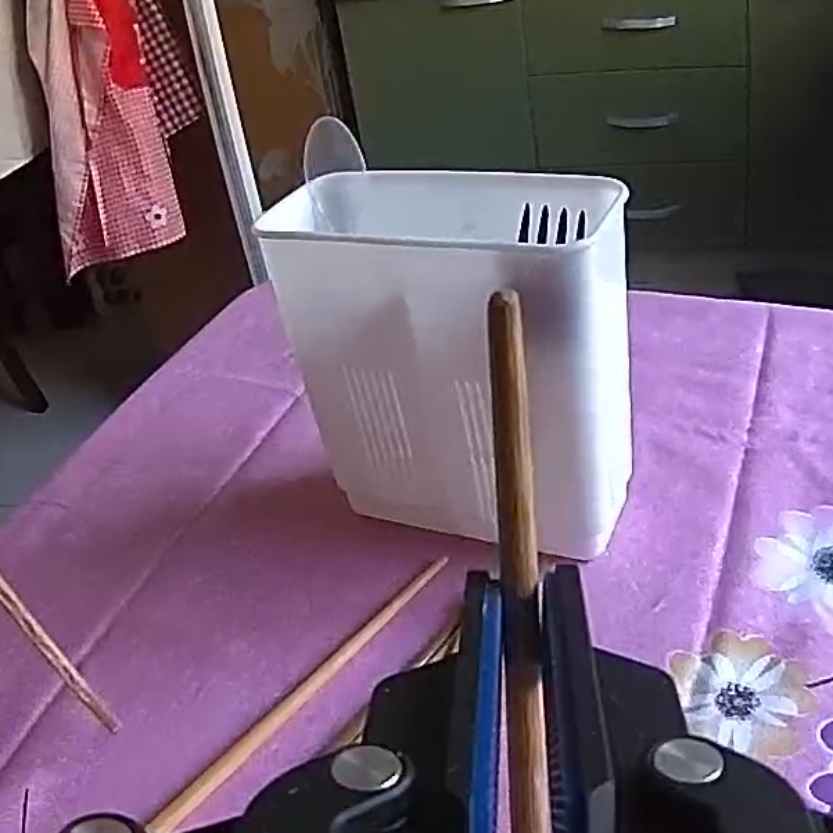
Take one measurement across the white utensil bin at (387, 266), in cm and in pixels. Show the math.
Actual size ≈ 16.2 cm
Edges: (444, 172), (444, 531)
Apparent size = 531 − 172 = 359 px
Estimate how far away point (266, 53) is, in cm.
141.7
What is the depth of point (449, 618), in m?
0.358
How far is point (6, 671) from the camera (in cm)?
34.9
